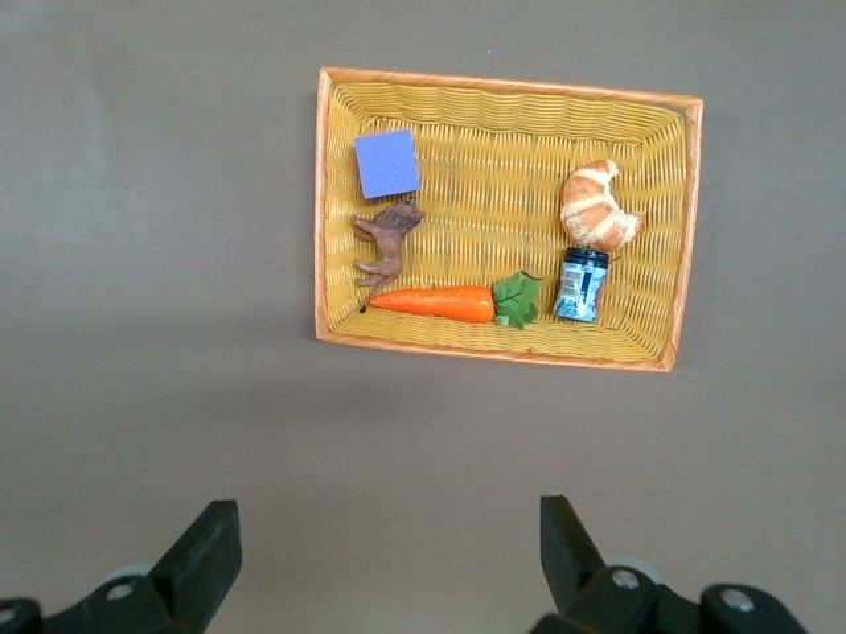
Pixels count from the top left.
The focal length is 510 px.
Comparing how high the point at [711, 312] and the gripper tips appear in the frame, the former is higher.
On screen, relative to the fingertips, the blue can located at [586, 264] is higher.
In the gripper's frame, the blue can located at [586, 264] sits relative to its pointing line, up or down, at 73 mm up.
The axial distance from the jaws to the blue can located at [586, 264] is 400 mm.
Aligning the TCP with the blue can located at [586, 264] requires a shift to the right.
